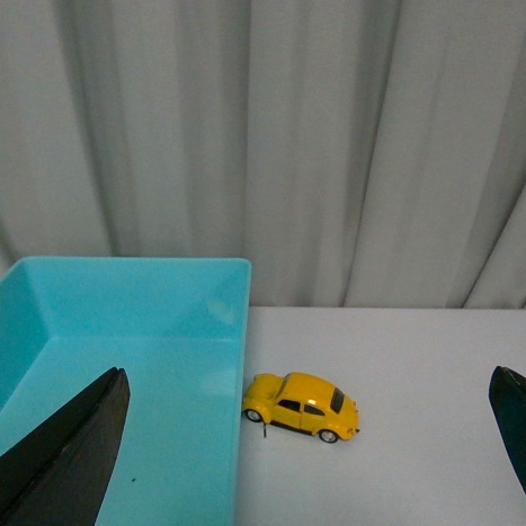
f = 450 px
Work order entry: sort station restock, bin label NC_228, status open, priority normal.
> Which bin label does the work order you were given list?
NC_228
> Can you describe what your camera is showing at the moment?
I see a yellow toy car next to an empty-looking turquoise bin on a pale surface. Grey curtains hang behind them. The dark tips of my gripper show at the left and right edges of the view.
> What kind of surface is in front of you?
A plain white tabletop
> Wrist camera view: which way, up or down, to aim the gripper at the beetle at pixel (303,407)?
down
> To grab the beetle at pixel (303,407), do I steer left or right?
right
